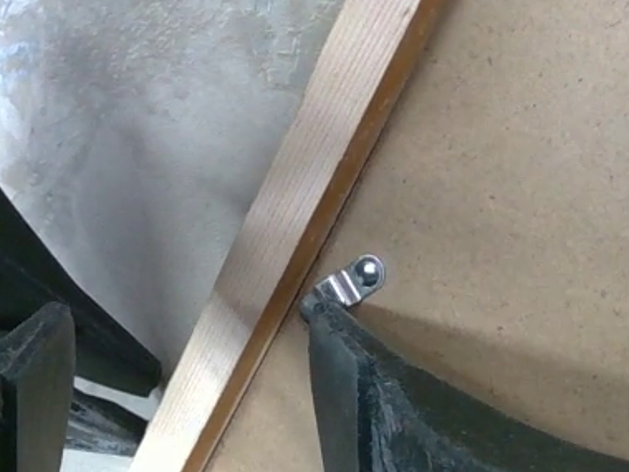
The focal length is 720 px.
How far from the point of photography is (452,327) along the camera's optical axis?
5.58 inches

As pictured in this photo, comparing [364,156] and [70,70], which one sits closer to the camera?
[364,156]

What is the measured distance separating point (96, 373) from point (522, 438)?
0.427ft

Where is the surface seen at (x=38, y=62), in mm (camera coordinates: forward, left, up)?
(230, 92, 58)

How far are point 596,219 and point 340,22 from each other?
57mm

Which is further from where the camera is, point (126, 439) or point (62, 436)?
point (126, 439)

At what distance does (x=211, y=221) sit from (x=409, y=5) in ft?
0.264

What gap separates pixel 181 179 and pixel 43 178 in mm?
67

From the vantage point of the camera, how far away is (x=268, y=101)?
0.573ft

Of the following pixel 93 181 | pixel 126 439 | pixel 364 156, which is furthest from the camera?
pixel 93 181

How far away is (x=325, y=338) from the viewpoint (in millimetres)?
131

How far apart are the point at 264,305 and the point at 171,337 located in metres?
0.054

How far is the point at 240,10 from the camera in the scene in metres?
0.178

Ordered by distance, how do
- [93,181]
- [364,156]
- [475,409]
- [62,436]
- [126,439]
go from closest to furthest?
1. [475,409]
2. [62,436]
3. [364,156]
4. [126,439]
5. [93,181]

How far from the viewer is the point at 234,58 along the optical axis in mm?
180

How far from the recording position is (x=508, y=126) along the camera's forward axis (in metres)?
0.133

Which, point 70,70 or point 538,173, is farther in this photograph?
point 70,70

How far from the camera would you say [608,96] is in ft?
0.408

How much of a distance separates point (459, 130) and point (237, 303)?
6.0cm

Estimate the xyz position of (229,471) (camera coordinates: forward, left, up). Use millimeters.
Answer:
(178, 22, -59)

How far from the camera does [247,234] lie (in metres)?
0.156

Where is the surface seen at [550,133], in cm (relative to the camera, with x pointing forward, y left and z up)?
(12.9, -3.9, 1.7)

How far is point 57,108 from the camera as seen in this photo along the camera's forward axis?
225 mm
